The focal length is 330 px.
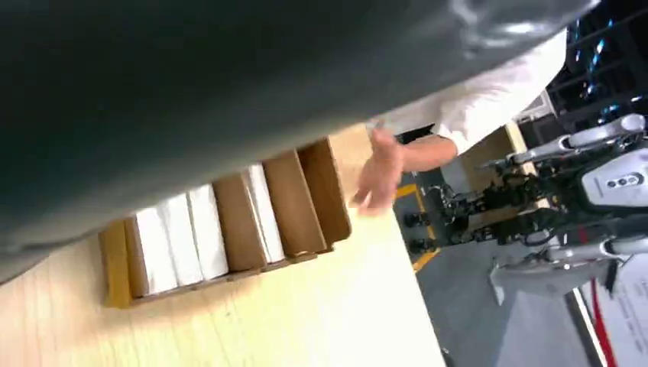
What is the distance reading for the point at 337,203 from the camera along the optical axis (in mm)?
291
